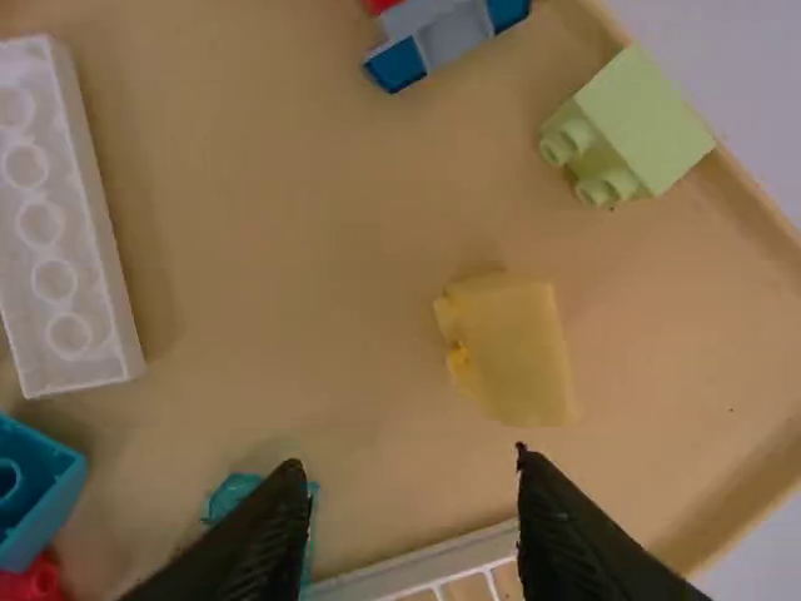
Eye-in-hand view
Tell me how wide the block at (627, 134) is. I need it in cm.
Approx. 3.5 centimetres

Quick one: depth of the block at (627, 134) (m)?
Approx. 0.117 metres

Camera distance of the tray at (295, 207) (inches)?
Approx. 5.9 inches

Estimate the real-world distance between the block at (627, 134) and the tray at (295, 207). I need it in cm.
Approx. 9.4 centimetres

